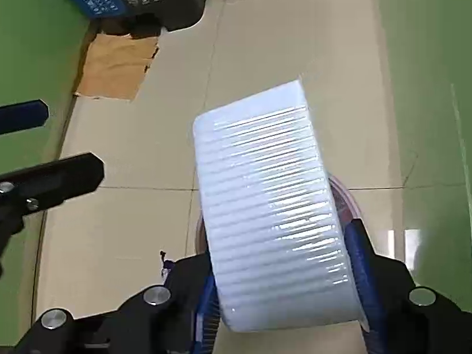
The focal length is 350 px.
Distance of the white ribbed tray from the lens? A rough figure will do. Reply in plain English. The distance between the lens and the white ribbed tray is 9 centimetres.
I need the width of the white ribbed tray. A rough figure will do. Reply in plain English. Side to side, the width of the white ribbed tray is about 4 centimetres.
